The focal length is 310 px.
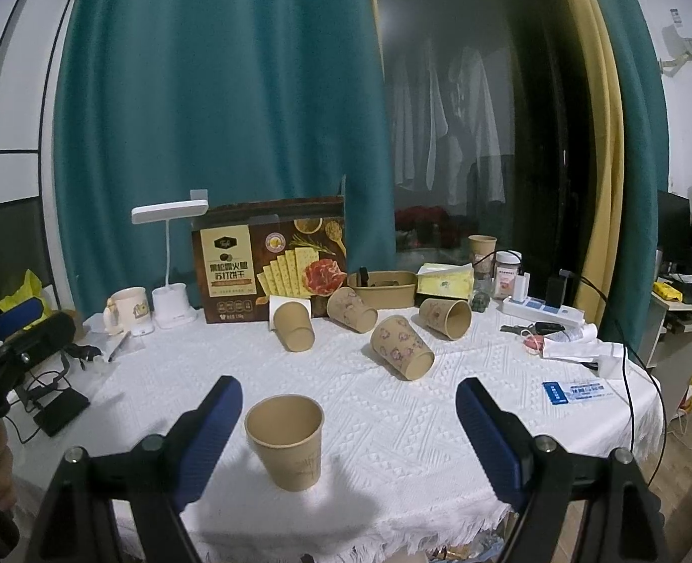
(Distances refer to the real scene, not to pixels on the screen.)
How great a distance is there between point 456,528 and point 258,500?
8.38 inches

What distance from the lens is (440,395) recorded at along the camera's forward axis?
1.298 ft

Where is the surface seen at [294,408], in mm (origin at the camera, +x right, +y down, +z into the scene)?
(-52, 127, 289)

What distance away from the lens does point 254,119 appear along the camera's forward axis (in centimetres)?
63.2

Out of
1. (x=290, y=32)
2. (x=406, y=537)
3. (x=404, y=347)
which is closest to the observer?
(x=406, y=537)

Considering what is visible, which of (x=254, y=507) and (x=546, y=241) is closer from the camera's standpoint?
(x=254, y=507)

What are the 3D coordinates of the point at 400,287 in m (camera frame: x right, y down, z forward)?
(0.122, 0.012, 0.680)

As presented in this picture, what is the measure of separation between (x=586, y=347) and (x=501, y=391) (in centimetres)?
20.6

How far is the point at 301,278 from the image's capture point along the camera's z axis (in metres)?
0.646

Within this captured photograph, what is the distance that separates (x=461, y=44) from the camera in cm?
111.4

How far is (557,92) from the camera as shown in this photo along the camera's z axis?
80.8 cm

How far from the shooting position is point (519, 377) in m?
0.404

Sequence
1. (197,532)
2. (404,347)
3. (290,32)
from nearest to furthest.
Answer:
1. (197,532)
2. (404,347)
3. (290,32)

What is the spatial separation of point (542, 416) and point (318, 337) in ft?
1.368

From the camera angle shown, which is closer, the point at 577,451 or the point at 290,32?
the point at 577,451

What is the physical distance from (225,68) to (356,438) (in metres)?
0.795

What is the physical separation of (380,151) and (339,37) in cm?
30.3

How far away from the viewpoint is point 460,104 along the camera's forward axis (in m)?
1.223

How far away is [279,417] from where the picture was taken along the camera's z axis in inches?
11.33

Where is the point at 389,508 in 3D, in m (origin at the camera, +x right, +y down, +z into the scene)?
(0.042, 0.216, 0.233)

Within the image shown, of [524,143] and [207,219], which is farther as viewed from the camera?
[524,143]

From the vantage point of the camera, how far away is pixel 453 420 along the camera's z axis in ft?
1.131

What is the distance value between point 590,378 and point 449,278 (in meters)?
0.363
